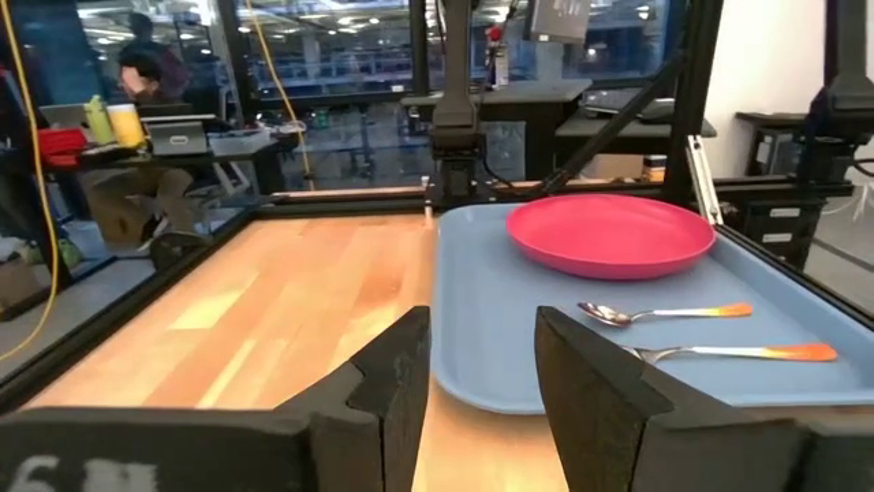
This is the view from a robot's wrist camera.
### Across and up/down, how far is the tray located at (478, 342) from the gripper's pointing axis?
0.9 in right and 6.3 in down

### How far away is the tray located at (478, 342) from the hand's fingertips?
about 11.7 in

